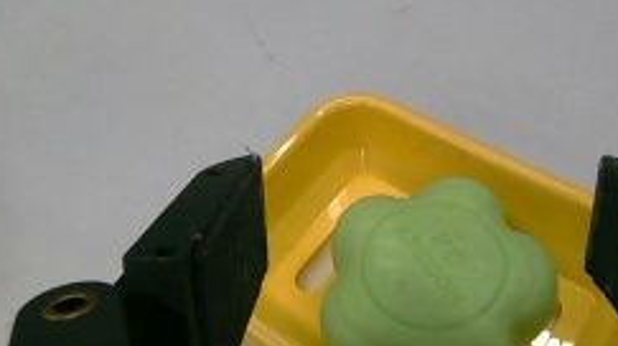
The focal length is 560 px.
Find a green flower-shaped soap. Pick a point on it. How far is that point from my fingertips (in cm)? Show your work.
Where the fingertips would meet: at (424, 207), depth ≈ 11.2 cm
Green flower-shaped soap: at (443, 293), depth ≈ 14.1 cm
Ahead = object depth - fingertip depth = 14.1 - 11.2 = 2.9 cm
Right of the fingertips ≈ 0.7 cm
Down from the fingertips ≈ 2.4 cm
Total distance = sqrt(ahead^2 + right^2 + down^2) = sqrt(2.9^2 + 0.7^2 + 2.4^2) = 3.8 cm
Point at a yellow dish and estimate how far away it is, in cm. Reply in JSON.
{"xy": [364, 148], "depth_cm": 20.8}
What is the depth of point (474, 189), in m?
0.162
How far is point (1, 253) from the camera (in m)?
0.218
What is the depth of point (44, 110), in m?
0.265
